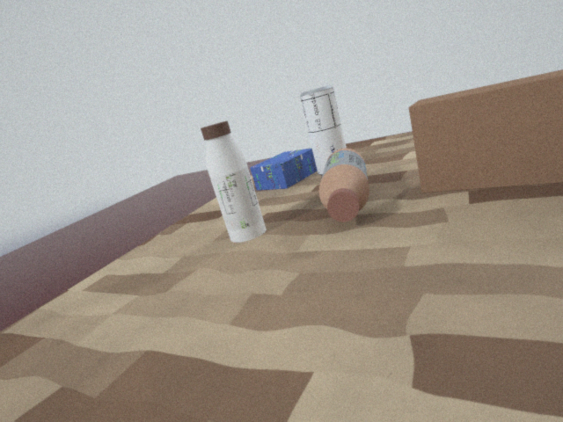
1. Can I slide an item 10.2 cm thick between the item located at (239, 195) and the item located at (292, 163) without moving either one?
yes
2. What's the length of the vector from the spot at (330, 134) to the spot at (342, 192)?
24.1 cm
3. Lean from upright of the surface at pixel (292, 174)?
0 degrees
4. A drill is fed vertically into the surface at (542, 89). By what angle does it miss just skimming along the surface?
0 degrees
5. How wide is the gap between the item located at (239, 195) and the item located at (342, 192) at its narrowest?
7.0 cm
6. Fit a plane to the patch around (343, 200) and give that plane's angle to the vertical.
0 degrees
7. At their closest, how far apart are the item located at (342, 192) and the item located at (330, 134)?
7.8 cm
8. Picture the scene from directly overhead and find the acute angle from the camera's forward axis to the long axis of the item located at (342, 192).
15 degrees
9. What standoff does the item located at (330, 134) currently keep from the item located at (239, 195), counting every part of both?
18.8 cm
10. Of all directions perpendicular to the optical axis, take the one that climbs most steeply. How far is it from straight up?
17 degrees
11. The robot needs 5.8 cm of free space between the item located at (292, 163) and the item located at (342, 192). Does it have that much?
yes
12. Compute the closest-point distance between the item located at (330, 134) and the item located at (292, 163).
1.6 cm
